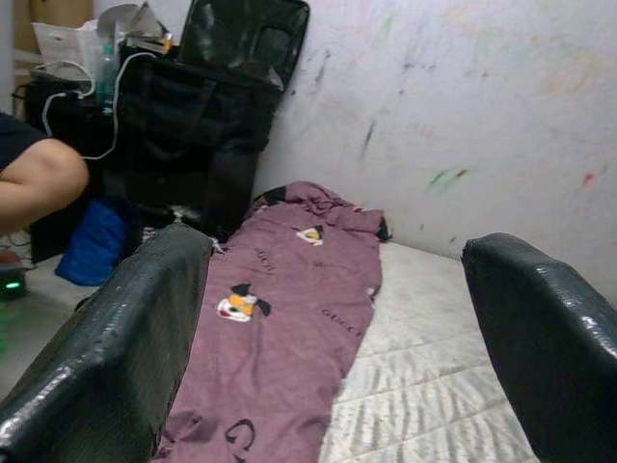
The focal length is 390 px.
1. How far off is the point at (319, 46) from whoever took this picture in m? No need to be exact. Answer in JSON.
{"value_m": 1.3}
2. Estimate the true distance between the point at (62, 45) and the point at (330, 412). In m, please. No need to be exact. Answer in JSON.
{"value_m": 1.4}
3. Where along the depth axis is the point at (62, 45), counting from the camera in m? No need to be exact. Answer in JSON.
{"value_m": 1.2}
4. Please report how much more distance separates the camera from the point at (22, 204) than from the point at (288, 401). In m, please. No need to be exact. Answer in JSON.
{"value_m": 0.2}
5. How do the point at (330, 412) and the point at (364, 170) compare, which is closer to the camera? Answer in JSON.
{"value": "point at (330, 412)"}
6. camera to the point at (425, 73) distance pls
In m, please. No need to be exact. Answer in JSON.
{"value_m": 1.3}
